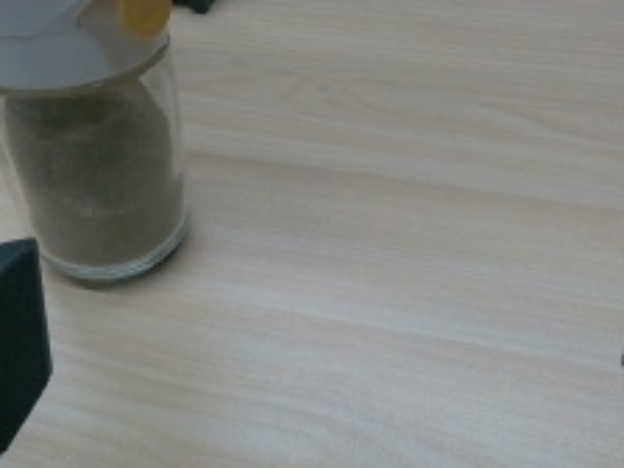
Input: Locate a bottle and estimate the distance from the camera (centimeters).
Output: (68, 62), 13.4 centimetres
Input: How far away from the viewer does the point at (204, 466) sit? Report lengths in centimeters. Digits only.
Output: 14.7
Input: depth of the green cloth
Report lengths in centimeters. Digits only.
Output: not in this picture
